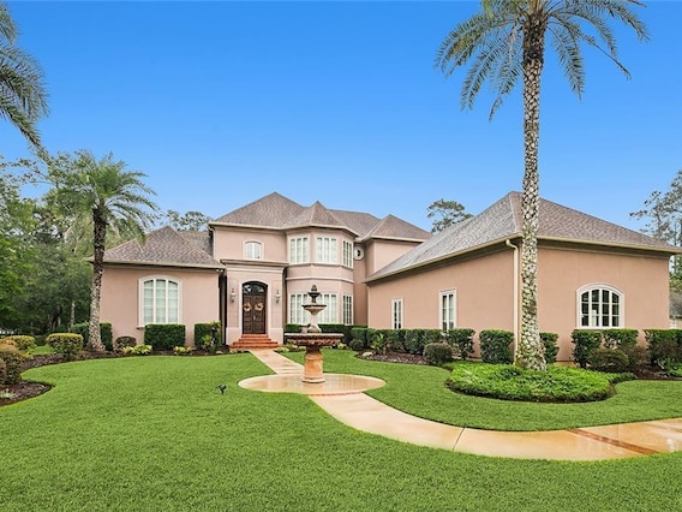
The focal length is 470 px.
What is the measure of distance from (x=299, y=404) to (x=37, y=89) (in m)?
10.3

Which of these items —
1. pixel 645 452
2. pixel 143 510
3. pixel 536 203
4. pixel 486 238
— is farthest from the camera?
pixel 486 238

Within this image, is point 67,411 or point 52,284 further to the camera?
point 52,284

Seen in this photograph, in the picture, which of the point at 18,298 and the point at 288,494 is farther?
the point at 18,298

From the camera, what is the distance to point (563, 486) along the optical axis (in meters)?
4.26

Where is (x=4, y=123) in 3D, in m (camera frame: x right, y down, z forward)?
(-8.50, -3.35, 11.85)

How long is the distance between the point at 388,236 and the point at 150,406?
21.2 metres

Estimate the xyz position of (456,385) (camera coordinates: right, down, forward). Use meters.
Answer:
(2.39, 2.66, 9.60)

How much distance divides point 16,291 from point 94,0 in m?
18.4

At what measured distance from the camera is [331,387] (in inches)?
391

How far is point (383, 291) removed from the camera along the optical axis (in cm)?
2380

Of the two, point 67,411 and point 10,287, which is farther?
point 10,287

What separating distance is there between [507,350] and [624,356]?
291cm

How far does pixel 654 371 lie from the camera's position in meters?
12.6

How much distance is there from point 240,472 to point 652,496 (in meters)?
3.73

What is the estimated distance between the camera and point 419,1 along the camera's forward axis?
14217 mm

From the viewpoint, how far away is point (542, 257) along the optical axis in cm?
1358

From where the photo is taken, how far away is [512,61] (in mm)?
12793

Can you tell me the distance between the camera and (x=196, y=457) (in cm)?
510

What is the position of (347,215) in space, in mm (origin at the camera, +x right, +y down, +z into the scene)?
(448, -2715, 31560)

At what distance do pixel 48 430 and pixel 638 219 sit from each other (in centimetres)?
5541

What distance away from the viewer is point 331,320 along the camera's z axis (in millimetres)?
25239

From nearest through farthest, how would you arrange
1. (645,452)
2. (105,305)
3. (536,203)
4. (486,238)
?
(645,452), (536,203), (486,238), (105,305)
